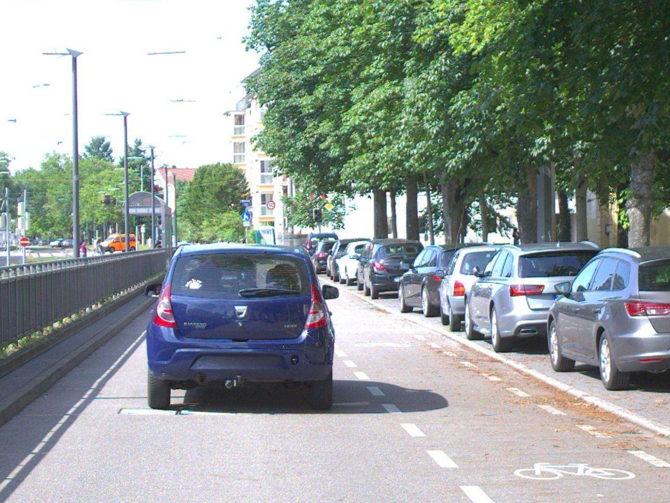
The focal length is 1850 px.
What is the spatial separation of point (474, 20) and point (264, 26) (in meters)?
38.2

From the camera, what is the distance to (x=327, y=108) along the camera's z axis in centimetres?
6566

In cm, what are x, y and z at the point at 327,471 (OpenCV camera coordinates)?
(-5, 147, 1243)

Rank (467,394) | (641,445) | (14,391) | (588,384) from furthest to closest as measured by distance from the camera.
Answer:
(588,384), (467,394), (14,391), (641,445)

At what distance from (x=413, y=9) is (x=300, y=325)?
2615 centimetres

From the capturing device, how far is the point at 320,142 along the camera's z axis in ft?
252

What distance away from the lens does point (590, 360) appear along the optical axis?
836 inches

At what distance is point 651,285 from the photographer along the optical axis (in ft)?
60.8

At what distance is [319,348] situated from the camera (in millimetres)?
15929

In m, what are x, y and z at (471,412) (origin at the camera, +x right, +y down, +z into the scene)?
(1.24, 1.45, 16.74)

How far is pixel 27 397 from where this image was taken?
53.3ft

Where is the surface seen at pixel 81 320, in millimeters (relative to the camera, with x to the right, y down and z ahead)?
(-3723, 1005, 27043)

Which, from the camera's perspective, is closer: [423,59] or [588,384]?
[588,384]

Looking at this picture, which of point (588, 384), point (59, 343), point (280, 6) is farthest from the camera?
point (280, 6)

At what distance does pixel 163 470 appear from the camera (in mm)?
12351

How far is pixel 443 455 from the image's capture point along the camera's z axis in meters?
13.3

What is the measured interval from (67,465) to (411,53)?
3735 cm

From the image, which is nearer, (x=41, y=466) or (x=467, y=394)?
(x=41, y=466)

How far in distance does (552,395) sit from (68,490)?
8385 millimetres

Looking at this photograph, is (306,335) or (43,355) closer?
(306,335)

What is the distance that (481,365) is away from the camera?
22975 mm

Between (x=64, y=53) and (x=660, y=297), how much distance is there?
1615 cm

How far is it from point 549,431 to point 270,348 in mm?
2497
